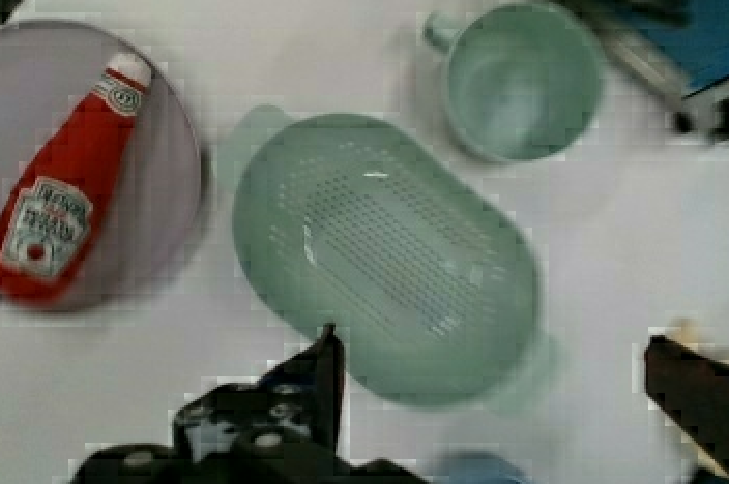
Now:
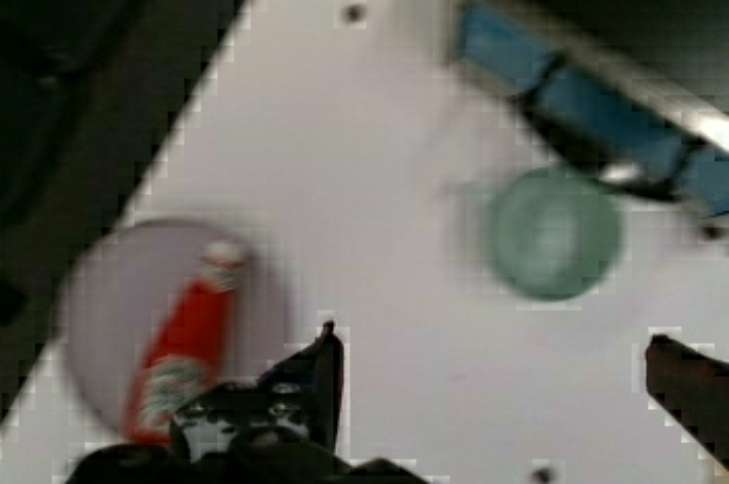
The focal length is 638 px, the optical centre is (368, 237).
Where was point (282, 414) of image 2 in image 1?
on the gripper
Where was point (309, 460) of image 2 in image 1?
on the gripper
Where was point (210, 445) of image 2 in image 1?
on the gripper
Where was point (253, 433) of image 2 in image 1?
on the gripper
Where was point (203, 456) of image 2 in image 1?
on the gripper
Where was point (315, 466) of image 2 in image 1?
on the gripper
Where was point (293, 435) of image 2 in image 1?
on the gripper
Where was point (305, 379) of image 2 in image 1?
on the gripper
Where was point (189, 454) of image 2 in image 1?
on the gripper
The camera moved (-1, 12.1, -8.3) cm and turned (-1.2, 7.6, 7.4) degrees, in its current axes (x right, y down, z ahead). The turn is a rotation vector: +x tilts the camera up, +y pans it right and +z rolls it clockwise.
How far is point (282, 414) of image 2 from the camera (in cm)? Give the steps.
Same point in image 1: it moves with the camera, so can't triangulate
Depth by eye ≈ 11.2 cm
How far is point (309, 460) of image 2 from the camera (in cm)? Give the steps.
Same point in image 1: it moves with the camera, so can't triangulate
Depth by eye ≈ 9.6 cm
